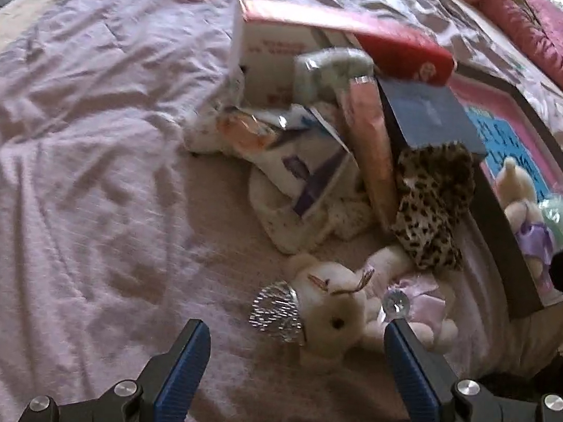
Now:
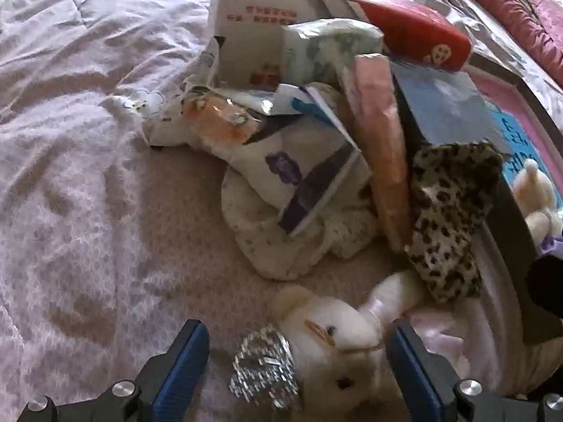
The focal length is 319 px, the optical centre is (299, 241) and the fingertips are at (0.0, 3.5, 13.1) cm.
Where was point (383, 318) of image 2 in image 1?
[374, 279]
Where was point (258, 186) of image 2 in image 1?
[277, 181]
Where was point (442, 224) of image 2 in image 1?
[421, 207]
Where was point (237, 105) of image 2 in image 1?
[260, 121]
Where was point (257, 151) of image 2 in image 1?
[276, 155]
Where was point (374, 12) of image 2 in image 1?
[367, 41]
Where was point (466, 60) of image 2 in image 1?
[451, 75]
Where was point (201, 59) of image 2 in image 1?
[228, 83]
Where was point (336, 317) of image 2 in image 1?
[332, 273]
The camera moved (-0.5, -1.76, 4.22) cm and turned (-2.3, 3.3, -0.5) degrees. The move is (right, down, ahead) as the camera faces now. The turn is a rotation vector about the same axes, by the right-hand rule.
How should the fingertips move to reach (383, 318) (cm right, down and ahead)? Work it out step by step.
In image 1: (374, 279)
Lens distortion: small
Without the rotation = (374, 279) rotated by (2.3, -3.3, 0.5) degrees = (354, 266)
Parallax in y = 266 - 318 = -52 px
Pixels from centre = 266 - 241 = 25 px
Depth = (focal length * move down - pixels from centre * move ahead) / parallax = (319 * (-1.76) - 25 * 4.22) / (-52) = (-561.44 - 105.5) / (-52) = -666.94 / (-52) = 12.8 cm
Right of the camera ~ 3.6 cm
Down from the camera ~ 3.2 cm
From the fingertips = (right, down, depth) - fingertips = (3.6, 3.2, 12.8) - (0.0, 3.5, 13.1) = (3.6, -0.3, -0.3) cm
If I closed now, would that point be between the fingertips? maybe
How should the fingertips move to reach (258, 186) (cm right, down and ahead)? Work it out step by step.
In image 1: (277, 181)
Lens distortion: small
Without the rotation = (277, 181) rotated by (2.3, -3.3, 0.5) degrees = (259, 167)
Parallax in y = 167 - 186 = -19 px
Pixels from centre = 167 - 241 = -74 px
Depth = (focal length * move down - pixels from centre * move ahead) / parallax = (319 * (-1.76) - (-74) * 4.22) / (-19) = (-561.44 - (-312.28)) / (-19) = -249.16 / (-19) = 13.1 cm
Right of the camera = (x - centre x) * depth / focal length = (258 - 299) * 13.1 / 319 = -1.7 cm
Down from the camera = (y - centre y) * depth / focal length = (186 - 241) * 13.1 / 319 = -2.3 cm
From the fingertips = (right, down, depth) - fingertips = (-1.7, -2.3, 13.1) - (0.0, 3.5, 13.1) = (-1.7, -5.8, 0.0) cm
If I closed now, would that point be between the fingertips? no
